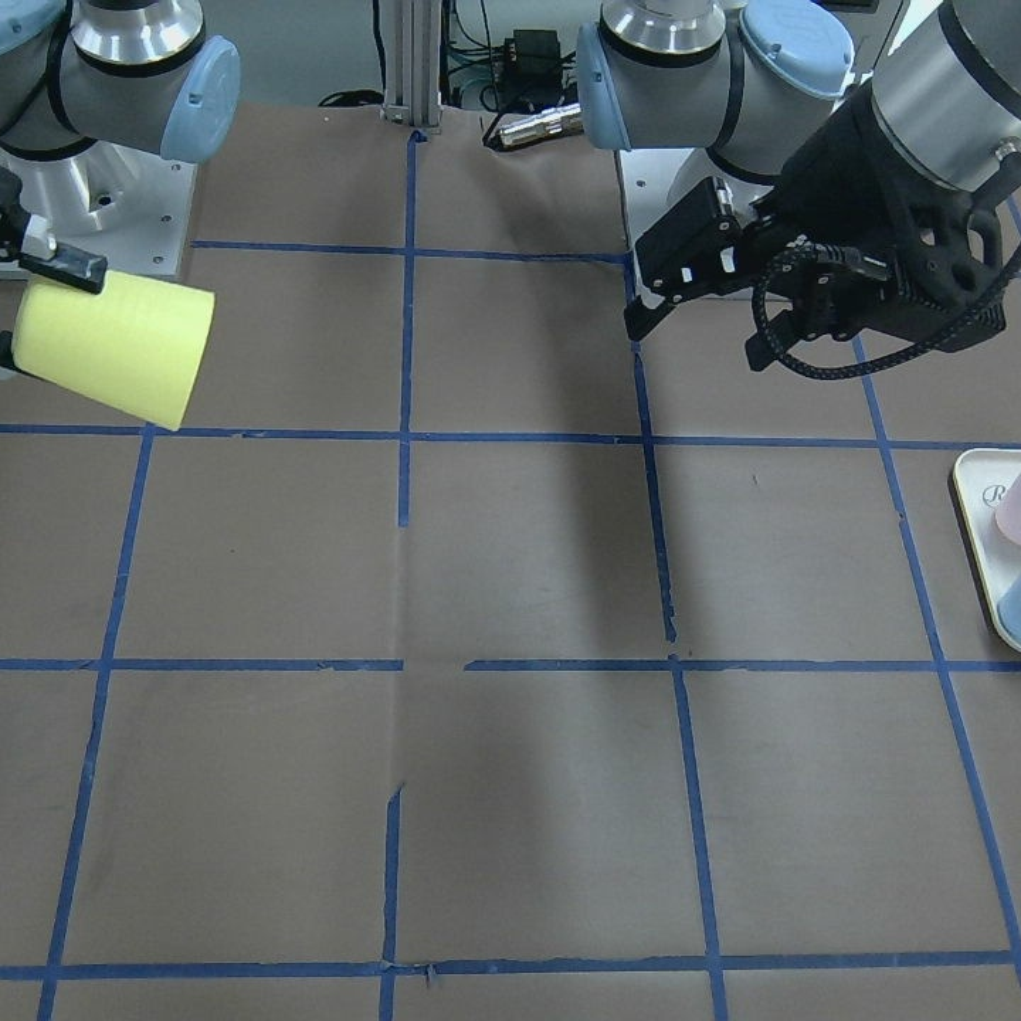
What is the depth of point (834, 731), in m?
0.842
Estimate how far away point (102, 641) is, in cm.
84.9
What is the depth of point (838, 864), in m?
0.787
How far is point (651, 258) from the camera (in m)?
0.509
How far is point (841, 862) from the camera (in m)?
0.788
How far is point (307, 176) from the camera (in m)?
1.144
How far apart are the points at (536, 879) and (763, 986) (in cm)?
18.4
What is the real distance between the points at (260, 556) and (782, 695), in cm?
47.8
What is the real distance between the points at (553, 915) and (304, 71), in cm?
205.9
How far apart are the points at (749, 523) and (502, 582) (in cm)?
24.5
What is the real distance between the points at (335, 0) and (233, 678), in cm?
205.9
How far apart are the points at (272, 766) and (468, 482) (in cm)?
31.8
